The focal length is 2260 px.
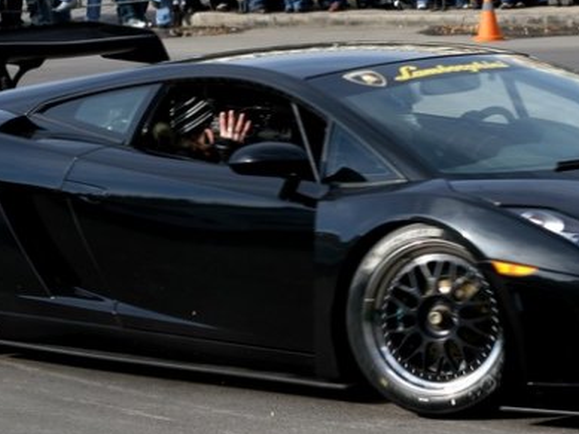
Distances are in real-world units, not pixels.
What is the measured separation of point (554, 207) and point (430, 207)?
0.42m

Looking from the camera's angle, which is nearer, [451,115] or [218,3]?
[451,115]

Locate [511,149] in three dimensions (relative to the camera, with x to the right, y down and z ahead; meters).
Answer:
(0.78, -0.24, 7.95)

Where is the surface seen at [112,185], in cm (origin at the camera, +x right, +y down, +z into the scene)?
(-65, -12, 839)

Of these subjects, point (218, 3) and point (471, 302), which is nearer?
point (471, 302)

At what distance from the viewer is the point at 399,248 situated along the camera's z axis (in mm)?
7527

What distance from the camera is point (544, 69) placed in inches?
345

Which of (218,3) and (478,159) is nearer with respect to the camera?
(478,159)

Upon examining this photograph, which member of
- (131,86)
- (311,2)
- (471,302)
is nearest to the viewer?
(471,302)

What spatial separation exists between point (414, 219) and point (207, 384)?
1.23 meters

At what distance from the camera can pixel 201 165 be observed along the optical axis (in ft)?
26.9

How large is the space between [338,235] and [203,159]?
0.81 meters

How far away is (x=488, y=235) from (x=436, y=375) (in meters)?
0.52

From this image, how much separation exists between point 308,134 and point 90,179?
0.93m

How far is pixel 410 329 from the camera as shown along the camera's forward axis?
7515mm

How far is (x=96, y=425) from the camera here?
7.68 meters

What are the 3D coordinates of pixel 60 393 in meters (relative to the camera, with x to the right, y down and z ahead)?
(-0.83, 0.64, 8.26)

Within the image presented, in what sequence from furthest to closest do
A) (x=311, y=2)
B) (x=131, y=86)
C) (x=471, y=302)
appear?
(x=311, y=2) → (x=131, y=86) → (x=471, y=302)

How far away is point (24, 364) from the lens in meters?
8.83

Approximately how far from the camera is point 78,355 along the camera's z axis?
8616 mm

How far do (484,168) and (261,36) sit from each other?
15.7 metres

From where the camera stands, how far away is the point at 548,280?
714 cm

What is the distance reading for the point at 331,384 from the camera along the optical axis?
307 inches
